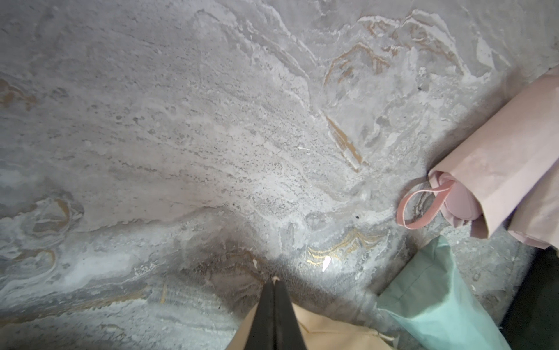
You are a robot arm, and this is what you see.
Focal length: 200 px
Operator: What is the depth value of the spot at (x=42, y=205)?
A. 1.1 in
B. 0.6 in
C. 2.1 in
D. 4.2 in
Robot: D
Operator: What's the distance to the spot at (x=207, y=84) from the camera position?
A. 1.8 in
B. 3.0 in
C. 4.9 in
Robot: C
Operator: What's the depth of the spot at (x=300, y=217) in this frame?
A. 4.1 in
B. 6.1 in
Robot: B
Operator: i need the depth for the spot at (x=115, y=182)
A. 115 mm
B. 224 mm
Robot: A
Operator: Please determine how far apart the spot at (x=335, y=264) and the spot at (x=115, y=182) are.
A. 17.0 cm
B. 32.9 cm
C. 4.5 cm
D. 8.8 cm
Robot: A
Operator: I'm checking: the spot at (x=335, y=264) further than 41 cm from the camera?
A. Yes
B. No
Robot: B
